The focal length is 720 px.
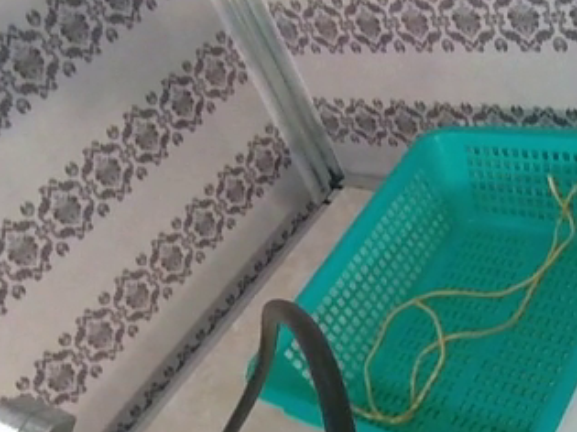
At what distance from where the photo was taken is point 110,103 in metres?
0.770

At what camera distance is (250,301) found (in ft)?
2.779

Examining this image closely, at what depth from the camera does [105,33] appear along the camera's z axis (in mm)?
754

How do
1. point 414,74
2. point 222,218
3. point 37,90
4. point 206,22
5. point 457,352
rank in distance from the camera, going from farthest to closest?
point 222,218, point 206,22, point 414,74, point 37,90, point 457,352

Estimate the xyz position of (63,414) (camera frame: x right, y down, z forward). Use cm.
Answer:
(-8.7, 7.7, 28.2)

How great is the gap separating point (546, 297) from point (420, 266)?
136 millimetres

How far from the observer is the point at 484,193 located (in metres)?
0.748

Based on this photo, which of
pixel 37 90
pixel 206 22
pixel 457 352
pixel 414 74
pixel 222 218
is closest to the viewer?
pixel 457 352

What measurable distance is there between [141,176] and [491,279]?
0.391 metres

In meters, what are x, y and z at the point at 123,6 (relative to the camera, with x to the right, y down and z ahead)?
(-0.167, -0.213, 0.762)

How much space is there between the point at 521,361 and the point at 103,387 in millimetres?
459

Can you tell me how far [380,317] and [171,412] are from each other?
248 mm

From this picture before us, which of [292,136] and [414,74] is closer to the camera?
[414,74]

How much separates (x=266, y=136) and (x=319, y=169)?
92 mm

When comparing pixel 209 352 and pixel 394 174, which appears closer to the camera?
pixel 394 174

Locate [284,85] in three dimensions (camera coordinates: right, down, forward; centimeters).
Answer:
(-0.3, -16.1, 90.7)

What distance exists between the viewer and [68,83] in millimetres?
733

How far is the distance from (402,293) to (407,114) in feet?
0.751

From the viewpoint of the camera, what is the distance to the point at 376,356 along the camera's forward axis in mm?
680

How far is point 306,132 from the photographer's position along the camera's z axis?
944mm

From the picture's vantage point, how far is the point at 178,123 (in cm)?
83.3

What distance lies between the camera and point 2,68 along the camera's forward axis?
0.687 m

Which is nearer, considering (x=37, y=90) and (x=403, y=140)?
(x=37, y=90)
